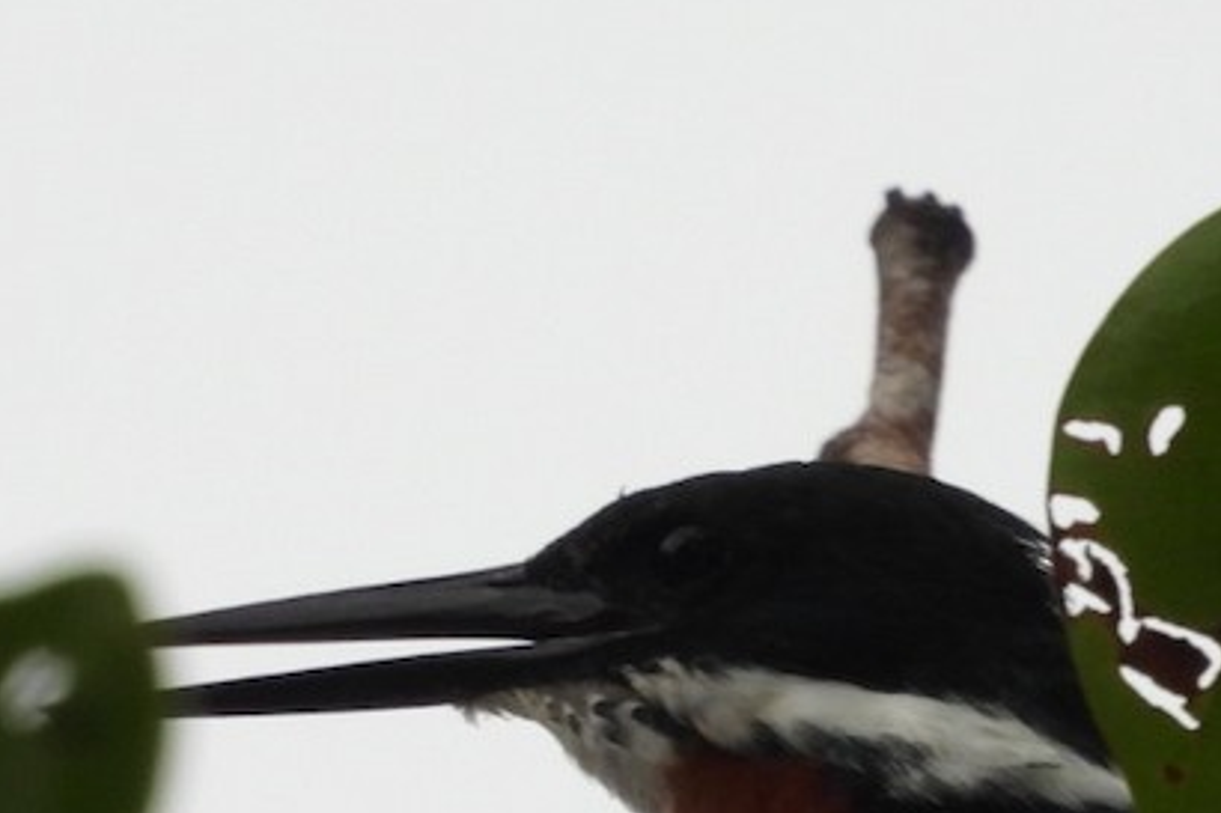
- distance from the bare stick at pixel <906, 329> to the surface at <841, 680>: 4 cm
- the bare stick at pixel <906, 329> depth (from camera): 59 cm
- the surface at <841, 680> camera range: 61 cm
